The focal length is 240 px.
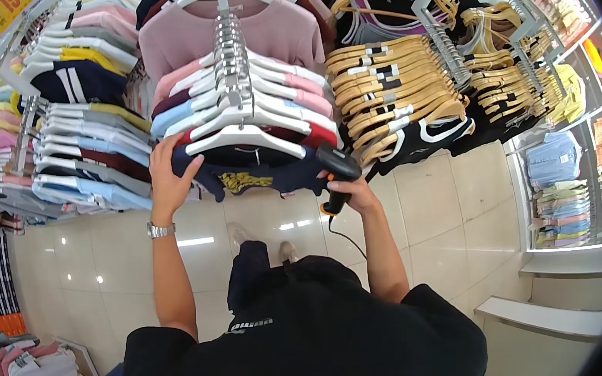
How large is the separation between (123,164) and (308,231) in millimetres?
1216

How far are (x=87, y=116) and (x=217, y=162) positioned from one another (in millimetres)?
401

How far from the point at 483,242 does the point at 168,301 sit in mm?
2068

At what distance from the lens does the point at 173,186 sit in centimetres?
38.9

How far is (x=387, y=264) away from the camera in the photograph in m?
0.469

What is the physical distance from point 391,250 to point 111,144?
2.371 ft

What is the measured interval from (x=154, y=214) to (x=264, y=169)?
1.037 ft

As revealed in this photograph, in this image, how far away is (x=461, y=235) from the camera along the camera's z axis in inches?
59.73

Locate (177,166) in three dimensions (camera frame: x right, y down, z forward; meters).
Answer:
(-0.233, -0.039, 0.401)

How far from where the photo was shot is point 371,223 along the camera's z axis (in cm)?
49.2

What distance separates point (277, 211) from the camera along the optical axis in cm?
136.8

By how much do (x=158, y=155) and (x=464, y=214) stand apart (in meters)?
1.953

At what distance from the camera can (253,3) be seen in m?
0.363

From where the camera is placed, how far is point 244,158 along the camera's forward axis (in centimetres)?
60.1

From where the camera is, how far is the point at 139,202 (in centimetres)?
51.1

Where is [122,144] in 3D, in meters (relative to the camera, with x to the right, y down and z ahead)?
(-0.462, -0.109, 0.476)

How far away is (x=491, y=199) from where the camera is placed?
1.491 m

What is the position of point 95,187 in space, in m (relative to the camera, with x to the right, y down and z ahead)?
(-0.491, 0.007, 0.410)
